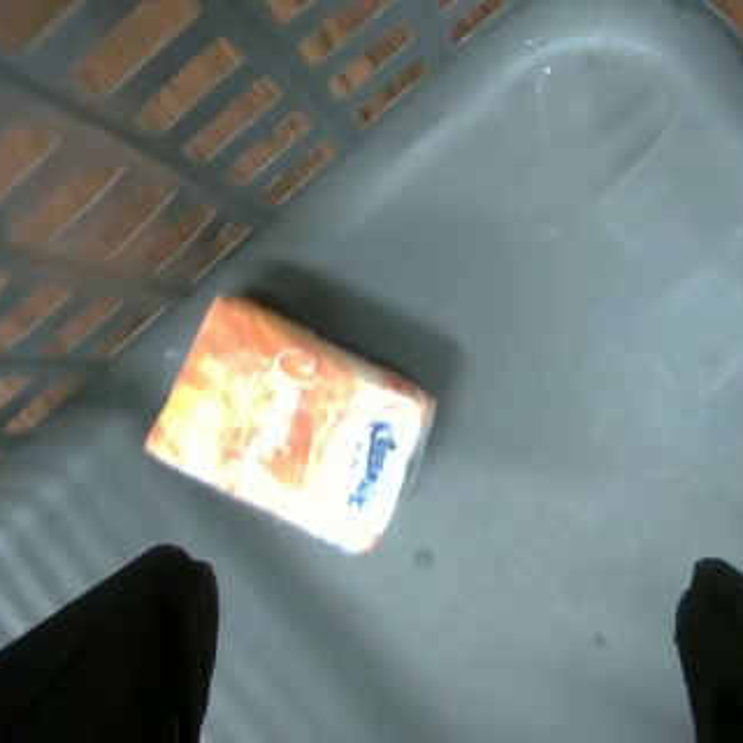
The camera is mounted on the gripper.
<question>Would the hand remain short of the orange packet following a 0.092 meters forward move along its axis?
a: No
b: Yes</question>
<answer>b</answer>
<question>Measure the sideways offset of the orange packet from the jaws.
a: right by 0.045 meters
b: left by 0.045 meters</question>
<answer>b</answer>
